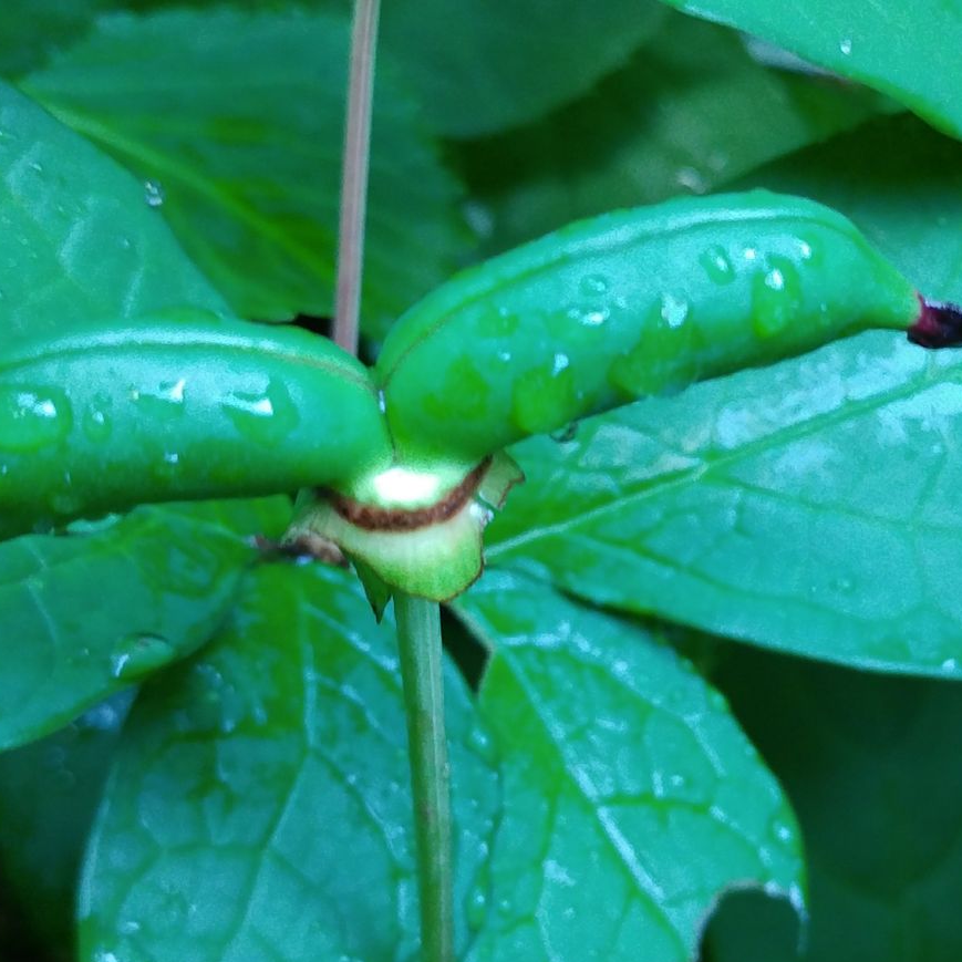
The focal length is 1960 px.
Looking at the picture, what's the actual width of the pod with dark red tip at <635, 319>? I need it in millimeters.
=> 11 millimeters
